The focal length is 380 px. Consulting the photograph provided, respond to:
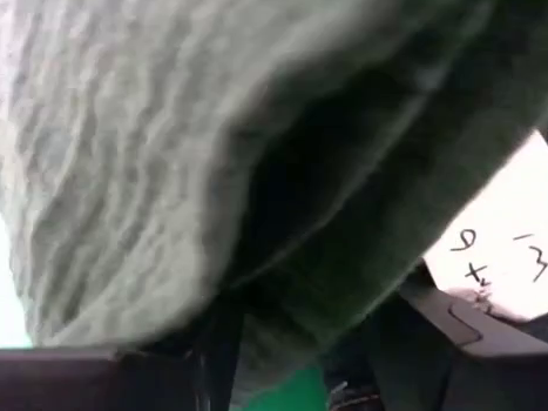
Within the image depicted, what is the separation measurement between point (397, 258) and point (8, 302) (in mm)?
154

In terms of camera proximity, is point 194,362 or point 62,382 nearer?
point 62,382

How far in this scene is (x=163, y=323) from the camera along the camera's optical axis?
0.206 ft

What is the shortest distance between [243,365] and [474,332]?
0.05m

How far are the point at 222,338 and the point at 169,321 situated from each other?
0.51 inches

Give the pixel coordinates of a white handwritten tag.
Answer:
(513,258)

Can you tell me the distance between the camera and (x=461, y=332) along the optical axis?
0.209 ft

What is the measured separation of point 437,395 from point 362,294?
22 millimetres

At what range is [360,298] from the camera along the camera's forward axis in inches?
3.11

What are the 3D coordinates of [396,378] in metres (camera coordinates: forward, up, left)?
(0.087, -0.040, -0.028)

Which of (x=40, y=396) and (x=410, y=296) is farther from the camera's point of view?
(x=410, y=296)

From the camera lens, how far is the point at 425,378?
7.3 cm

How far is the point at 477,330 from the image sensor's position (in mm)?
63

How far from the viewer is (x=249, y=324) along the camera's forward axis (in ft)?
0.29

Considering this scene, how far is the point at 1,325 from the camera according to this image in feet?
0.48

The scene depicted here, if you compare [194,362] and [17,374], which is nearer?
[17,374]

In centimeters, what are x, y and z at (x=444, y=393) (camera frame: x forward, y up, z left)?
(6.7, -3.3, -3.0)

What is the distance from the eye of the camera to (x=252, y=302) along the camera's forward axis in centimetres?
8.7
